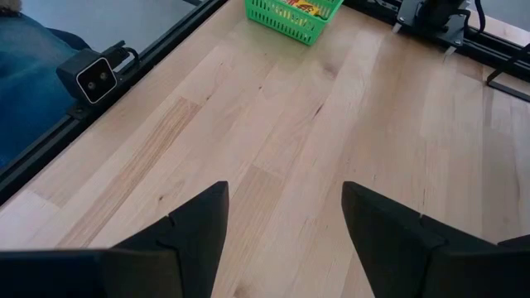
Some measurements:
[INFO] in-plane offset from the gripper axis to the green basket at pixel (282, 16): 1.9 cm to the right / 10.0 cm up
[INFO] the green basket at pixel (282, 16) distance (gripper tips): 39.3 cm
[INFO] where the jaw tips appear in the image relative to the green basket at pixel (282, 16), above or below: below
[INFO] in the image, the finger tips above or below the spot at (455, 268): above
